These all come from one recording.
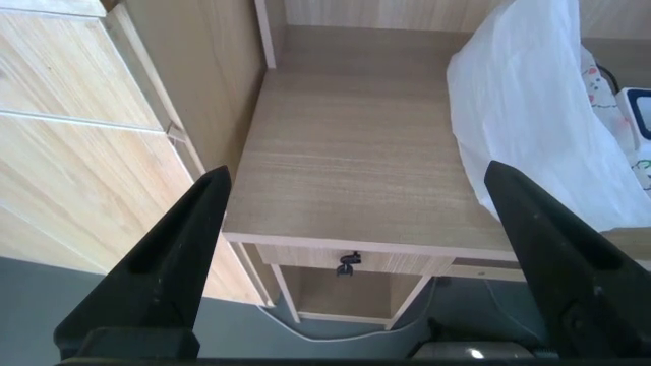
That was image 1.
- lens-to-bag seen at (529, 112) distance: 36 cm
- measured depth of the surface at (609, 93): 46 cm
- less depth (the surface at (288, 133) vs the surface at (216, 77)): the surface at (216, 77)
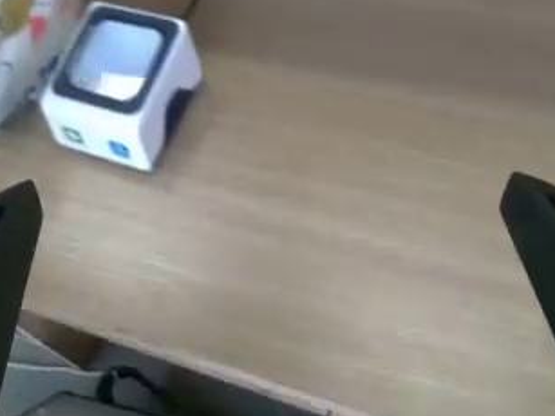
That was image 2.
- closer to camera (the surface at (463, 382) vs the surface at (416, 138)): the surface at (463, 382)
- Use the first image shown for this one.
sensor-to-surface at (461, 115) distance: 46 cm
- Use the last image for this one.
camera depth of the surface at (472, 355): 40 cm
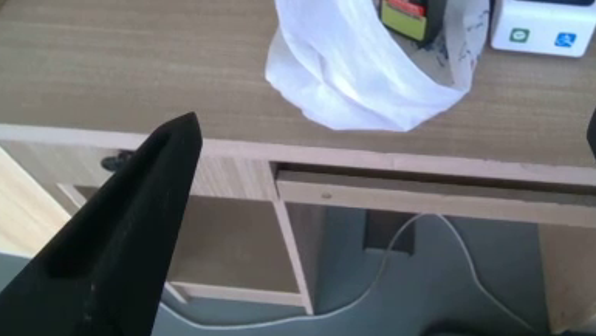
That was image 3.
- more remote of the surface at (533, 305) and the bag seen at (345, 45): the surface at (533, 305)
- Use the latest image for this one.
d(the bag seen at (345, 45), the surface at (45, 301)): 32 cm
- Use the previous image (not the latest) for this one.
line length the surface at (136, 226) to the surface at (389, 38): 27 cm
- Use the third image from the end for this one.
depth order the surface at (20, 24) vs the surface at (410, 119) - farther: the surface at (410, 119)
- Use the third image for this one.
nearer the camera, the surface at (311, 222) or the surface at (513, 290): the surface at (311, 222)
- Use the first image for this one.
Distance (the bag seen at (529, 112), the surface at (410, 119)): 18 cm
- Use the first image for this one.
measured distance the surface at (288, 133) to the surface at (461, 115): 24 cm
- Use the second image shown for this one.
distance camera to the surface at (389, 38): 53 cm
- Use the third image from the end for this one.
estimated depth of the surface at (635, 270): 8 cm
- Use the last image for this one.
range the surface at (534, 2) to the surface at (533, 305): 78 cm
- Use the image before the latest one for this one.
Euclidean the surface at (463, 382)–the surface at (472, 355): 2 cm
